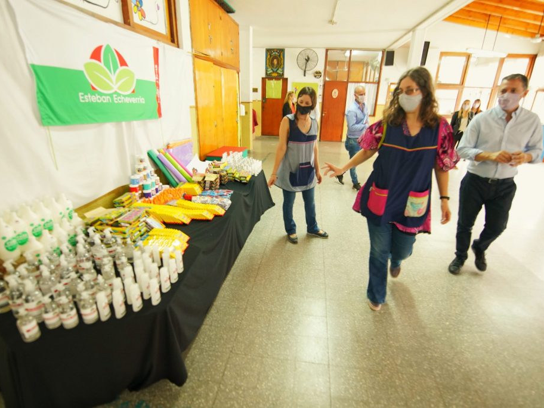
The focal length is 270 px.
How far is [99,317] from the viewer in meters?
1.15

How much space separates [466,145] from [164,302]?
2372mm

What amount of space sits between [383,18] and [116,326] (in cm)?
725

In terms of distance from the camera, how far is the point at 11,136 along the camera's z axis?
1413 millimetres

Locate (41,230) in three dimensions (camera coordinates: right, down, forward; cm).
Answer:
(-120, 14, 144)

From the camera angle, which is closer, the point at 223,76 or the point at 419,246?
the point at 419,246

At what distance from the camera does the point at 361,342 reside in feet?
5.55

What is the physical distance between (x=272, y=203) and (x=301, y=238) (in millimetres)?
586

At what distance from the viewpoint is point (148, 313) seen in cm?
119

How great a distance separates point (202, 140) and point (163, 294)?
291cm

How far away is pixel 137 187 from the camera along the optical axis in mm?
2155

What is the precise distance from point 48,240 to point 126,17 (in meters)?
1.91

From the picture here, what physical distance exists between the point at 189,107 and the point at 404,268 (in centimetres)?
305

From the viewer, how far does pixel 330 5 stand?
5220 millimetres

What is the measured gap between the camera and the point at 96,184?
6.50ft

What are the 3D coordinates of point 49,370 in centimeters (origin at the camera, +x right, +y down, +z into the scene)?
(-84, 63, 105)

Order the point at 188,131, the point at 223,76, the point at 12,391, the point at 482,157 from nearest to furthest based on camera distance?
the point at 12,391
the point at 482,157
the point at 188,131
the point at 223,76

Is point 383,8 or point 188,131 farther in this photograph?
point 383,8

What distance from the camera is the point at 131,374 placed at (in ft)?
4.03

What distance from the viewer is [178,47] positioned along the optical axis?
3105mm

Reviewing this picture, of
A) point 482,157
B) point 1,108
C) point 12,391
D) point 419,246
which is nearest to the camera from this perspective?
point 12,391

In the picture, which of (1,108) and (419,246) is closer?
(1,108)

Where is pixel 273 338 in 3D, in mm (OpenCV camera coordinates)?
(14, 854, 1713)
